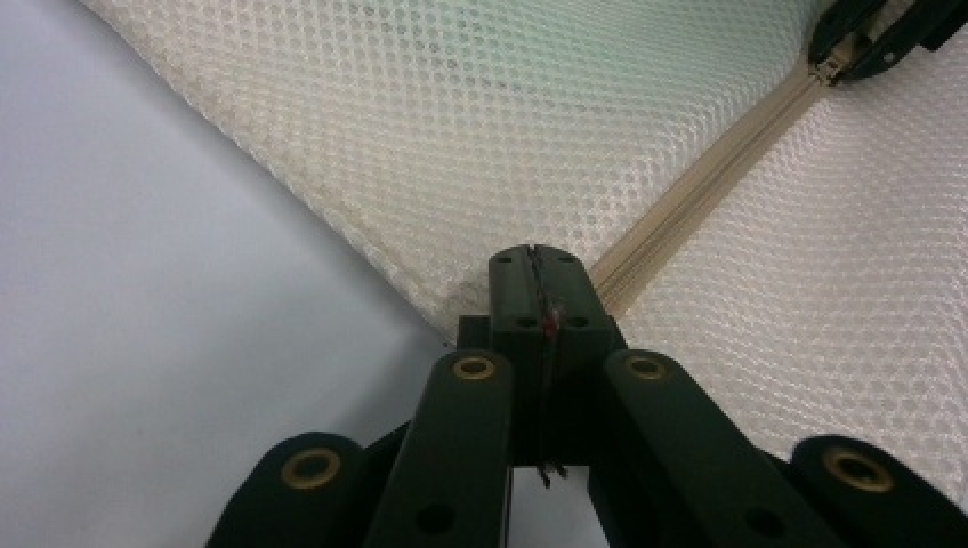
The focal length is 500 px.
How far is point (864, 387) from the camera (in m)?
0.10
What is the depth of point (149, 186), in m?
0.12
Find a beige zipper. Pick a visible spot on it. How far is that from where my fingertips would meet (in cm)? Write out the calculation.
Where the fingertips would meet: pixel (526, 307), depth ≈ 11.4 cm
Beige zipper: pixel (631, 263), depth ≈ 11.1 cm
Ahead = object depth - fingertip depth = 11.1 - 11.4 = -0.3 cm
Right of the fingertips ≈ 2.3 cm
Down from the fingertips ≈ -1.0 cm
Straight-line distance = sqrt(ahead^2 + right^2 + down^2) = sqrt((-0.3)^2 + 2.3^2 + (-1.0)^2) = 2.5 cm
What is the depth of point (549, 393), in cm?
7.6
